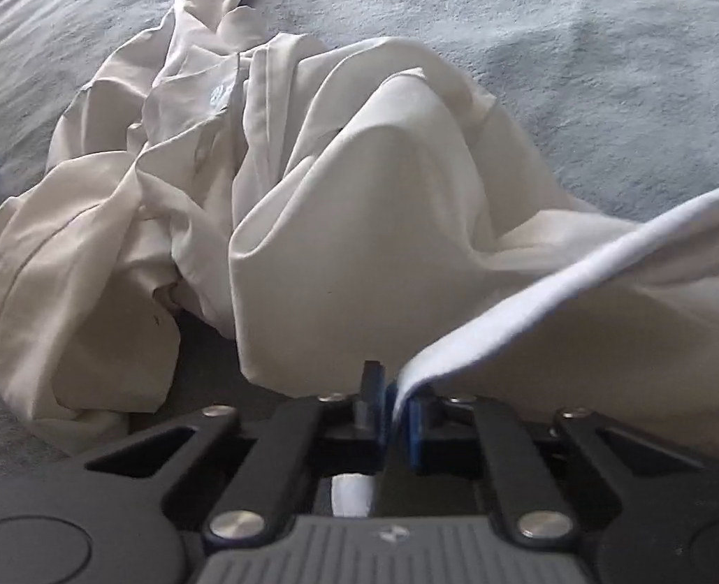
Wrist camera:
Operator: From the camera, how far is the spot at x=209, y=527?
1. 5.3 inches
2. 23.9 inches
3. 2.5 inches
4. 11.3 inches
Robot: 3
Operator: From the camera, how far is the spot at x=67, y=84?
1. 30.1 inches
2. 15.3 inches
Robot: 2
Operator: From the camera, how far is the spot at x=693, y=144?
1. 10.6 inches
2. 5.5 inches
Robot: 1
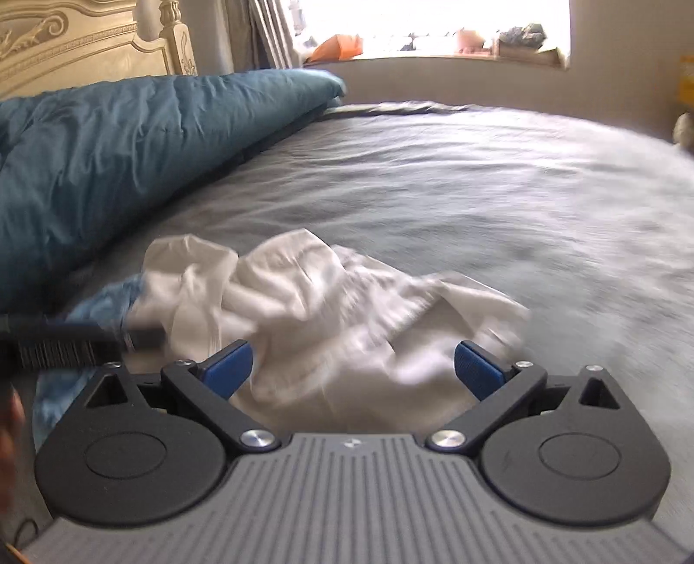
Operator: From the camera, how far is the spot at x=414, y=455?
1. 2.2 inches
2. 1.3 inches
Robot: 1
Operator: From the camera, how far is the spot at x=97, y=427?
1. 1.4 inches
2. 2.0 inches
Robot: 2
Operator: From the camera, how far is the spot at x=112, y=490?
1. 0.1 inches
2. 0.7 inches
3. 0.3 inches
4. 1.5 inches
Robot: 4
